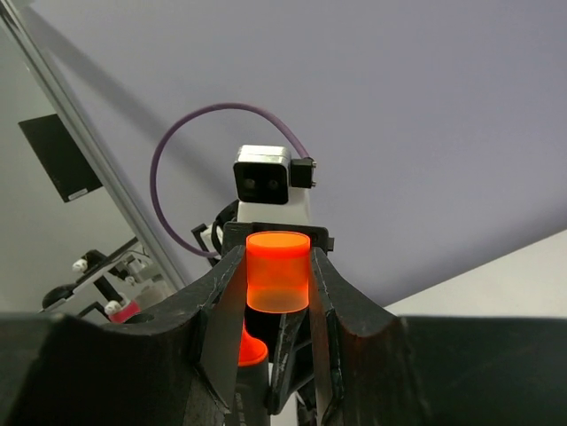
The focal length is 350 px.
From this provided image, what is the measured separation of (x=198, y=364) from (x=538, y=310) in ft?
2.29

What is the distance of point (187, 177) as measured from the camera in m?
0.75

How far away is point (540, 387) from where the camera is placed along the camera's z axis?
0.03m

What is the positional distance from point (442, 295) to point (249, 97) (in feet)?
1.90

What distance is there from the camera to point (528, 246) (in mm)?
749

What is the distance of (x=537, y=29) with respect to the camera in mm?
687

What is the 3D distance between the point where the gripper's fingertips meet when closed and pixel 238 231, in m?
0.11

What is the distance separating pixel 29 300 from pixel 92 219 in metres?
0.73

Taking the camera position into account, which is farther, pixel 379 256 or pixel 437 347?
pixel 379 256

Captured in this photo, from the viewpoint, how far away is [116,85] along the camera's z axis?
0.70 meters

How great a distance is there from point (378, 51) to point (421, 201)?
1.079ft

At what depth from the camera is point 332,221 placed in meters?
0.78

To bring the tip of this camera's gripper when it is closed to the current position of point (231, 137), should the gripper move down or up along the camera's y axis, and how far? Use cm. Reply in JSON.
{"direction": "up", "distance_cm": 17.2}

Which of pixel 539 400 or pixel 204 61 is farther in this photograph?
pixel 204 61

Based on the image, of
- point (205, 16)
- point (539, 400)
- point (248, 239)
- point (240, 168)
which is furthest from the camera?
point (205, 16)

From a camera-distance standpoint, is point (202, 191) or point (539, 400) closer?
point (539, 400)

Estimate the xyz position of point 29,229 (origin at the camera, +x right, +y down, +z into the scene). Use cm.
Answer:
(-157.2, 11.3, 206.5)

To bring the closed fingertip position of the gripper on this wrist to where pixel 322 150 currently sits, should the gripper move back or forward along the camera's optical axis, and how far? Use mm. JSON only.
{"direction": "forward", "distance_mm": 591}

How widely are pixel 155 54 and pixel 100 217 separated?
163.6 cm

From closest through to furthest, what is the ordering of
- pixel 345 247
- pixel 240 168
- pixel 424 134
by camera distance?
1. pixel 240 168
2. pixel 424 134
3. pixel 345 247

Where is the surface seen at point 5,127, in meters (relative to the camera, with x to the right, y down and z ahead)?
(-1.576, -0.459, 1.898)

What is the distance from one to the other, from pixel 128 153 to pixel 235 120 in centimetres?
24.1

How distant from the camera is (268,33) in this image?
0.68 m

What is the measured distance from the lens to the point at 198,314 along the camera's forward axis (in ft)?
0.25

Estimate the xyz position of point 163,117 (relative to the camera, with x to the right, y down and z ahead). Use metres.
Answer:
(-0.264, -0.192, 0.716)

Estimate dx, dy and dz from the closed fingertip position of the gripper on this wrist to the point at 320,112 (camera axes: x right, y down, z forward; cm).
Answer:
(6.6, -22.2, 56.9)

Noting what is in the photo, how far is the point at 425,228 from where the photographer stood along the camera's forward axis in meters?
0.79
